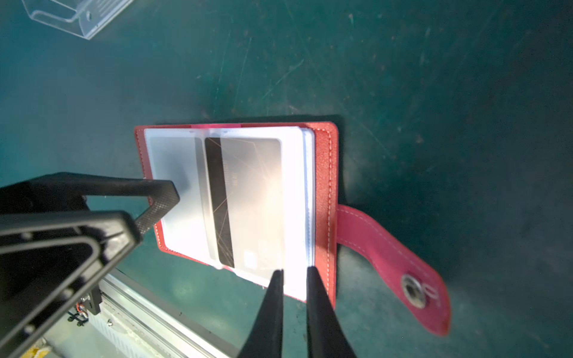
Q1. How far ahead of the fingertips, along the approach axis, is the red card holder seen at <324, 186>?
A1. about 3.0 cm

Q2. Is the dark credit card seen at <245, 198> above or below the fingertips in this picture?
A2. above

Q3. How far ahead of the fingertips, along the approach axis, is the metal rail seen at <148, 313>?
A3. about 8.3 cm

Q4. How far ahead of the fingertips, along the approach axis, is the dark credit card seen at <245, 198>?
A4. about 4.2 cm

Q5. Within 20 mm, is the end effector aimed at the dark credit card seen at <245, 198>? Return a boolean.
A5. false

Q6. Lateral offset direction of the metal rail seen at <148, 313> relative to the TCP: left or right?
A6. left

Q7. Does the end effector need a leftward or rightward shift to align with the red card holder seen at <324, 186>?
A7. right

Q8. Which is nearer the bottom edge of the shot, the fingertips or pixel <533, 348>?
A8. pixel <533, 348>

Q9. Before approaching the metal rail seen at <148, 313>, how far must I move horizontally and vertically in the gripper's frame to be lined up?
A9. 16.8 cm to the left / 16.3 cm down

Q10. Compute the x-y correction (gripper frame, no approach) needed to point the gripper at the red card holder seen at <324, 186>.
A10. 2.0 cm to the right / 3.5 cm up

